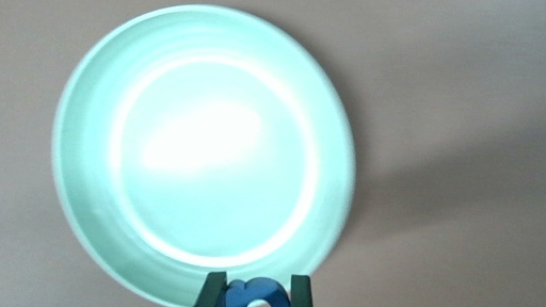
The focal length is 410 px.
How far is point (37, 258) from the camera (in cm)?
32.4
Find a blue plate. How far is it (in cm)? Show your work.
Pixel: (203, 148)
Edge pixels: (56, 187), (347, 119)
Apparent size = √((347 − 56)² + (187 − 119)²) = 299 px
True size ≈ 19.9 cm
Depth = focal length × true size / apparent size = 410 × 19.9 / 299 = 27.3 cm
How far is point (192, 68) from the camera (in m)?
0.275
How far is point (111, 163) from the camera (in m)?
0.292
